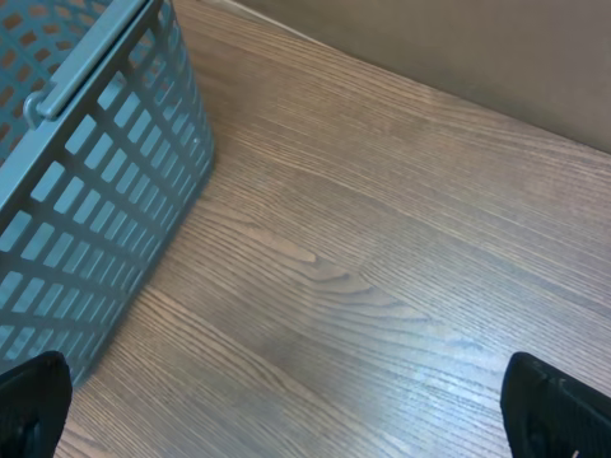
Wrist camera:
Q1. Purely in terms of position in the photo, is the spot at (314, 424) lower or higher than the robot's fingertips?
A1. lower

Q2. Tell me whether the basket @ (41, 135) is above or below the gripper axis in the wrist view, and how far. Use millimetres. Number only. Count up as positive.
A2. 20

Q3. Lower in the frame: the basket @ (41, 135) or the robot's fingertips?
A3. the robot's fingertips

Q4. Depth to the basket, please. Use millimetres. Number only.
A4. 224

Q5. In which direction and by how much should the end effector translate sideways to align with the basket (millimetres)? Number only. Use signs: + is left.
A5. 129

